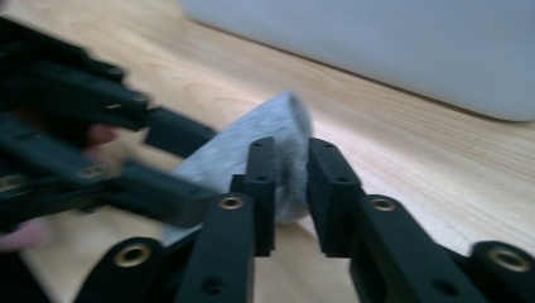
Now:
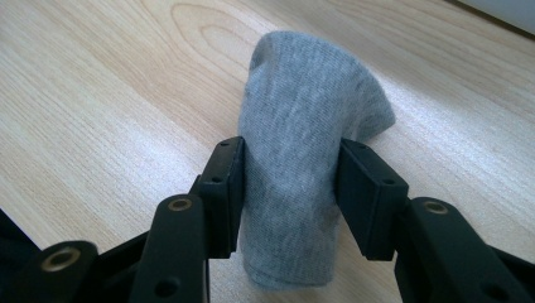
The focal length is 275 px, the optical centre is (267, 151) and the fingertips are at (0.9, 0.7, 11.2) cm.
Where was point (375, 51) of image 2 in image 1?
[370, 126]
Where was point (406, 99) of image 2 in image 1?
[400, 157]
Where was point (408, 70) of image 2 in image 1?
[397, 137]
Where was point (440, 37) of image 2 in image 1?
[416, 117]
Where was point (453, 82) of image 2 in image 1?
[433, 145]
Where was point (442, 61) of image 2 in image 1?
[421, 131]
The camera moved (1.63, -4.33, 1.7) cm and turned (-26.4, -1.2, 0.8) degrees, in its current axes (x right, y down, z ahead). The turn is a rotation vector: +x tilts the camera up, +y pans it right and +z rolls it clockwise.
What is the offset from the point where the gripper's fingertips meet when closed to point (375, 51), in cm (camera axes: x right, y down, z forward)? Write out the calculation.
Match in image 1: (370, 126)
Lens distortion: small
With the camera's turn undone = (370, 126) rotated by (26.4, 1.2, -0.8) degrees = (394, -21)
Shift in y = -21 − 51 = -72 px
Pixels from centre = -21 − 151 = -172 px
Depth = (focal length × move down − pixels from centre × move ahead) ÷ shift = (275 × (-4.33) − (-172) × 1.7) ÷ (-72) = (-1190.75 − (-292.4)) ÷ (-72) = -898.35 ÷ (-72) = 12.5 cm
Right of the camera = (x − centre x) × depth ÷ focal length = (375 − 267) × 12.5 ÷ 275 = 4.9 cm
Down from the camera = (y − centre y) × depth ÷ focal length = (51 − 151) × 12.5 ÷ 275 = -4.5 cm
Offset = (right, down, depth) − fingertips = (4.9, -4.5, 12.5) − (0.9, 0.7, 11.2) = (4.0, -5.2, 1.3) cm
Between the fingers? no
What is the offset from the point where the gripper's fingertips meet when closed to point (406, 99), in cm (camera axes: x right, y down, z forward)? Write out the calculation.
Match in image 1: (400, 157)
Lens distortion: small
With the camera's turn undone = (400, 157) rotated by (26.4, 1.2, -0.8) degrees = (421, 19)
Shift in y = 19 − 99 = -80 px
Pixels from centre = 19 − 151 = -132 px
Depth = (focal length × move down − pixels from centre × move ahead) ÷ shift = (275 × (-4.33) − (-132) × 1.7) ÷ (-80) = (-1190.75 − (-224.4)) ÷ (-80) = -966.35 ÷ (-80) = 12.1 cm
Right of the camera = (x − centre x) × depth ÷ focal length = (406 − 267) × 12.1 ÷ 275 = 6.1 cm
Down from the camera = (y − centre y) × depth ÷ focal length = (99 − 151) × 12.1 ÷ 275 = -2.3 cm
Offset = (right, down, depth) − fingertips = (6.1, -2.3, 12.1) − (0.9, 0.7, 11.2) = (5.2, -3.0, 0.9) cm
Between the fingers? no
